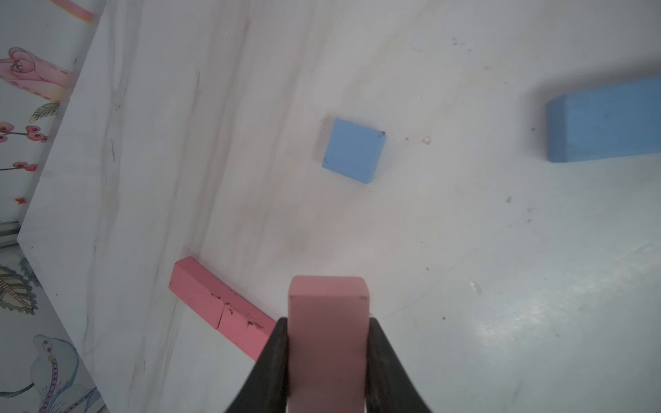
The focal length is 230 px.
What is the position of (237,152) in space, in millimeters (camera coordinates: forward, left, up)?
(181, 70, 36)

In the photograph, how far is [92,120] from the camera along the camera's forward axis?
24.1 cm

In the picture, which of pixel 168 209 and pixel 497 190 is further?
pixel 168 209

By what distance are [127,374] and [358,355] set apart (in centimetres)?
35.0

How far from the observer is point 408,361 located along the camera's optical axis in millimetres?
155

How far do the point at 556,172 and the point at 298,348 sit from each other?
0.143 meters

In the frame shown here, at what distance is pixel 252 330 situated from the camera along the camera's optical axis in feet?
0.589

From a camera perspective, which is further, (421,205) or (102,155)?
(102,155)

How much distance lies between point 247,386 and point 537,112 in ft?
0.533

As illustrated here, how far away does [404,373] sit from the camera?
6.7 centimetres

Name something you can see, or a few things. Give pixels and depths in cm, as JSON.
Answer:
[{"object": "small blue square", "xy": [353, 150], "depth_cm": 13.5}, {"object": "pale pink block", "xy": [328, 343], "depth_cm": 7.8}]

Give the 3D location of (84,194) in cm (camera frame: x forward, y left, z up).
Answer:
(26.2, 27.6, 0.7)

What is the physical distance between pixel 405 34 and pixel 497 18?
0.044 m

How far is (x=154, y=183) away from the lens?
0.219m

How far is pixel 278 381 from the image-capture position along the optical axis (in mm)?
71

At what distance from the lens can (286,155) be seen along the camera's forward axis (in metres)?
0.167

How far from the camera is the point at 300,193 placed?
0.547 ft

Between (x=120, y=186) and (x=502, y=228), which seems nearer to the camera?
(x=502, y=228)
